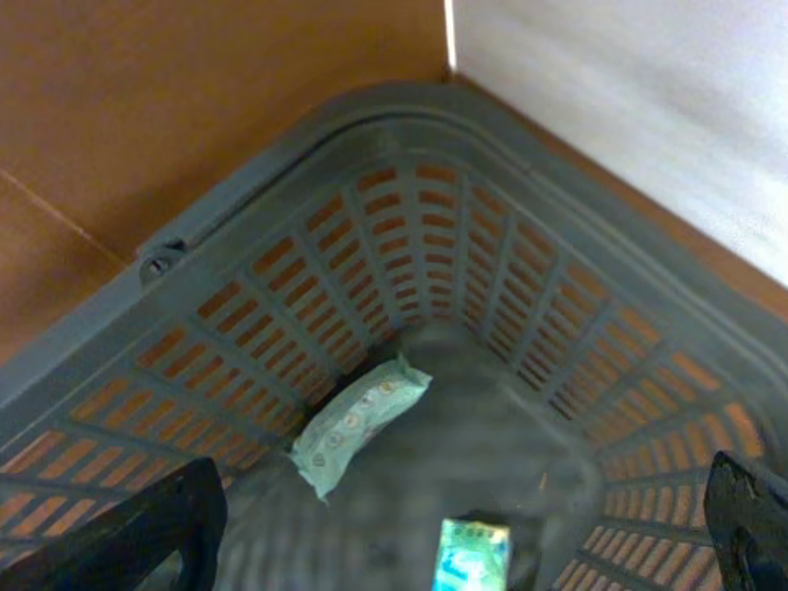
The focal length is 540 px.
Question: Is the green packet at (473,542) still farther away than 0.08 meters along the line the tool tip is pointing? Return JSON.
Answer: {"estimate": true}

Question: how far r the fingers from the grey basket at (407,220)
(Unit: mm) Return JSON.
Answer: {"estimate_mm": 259}

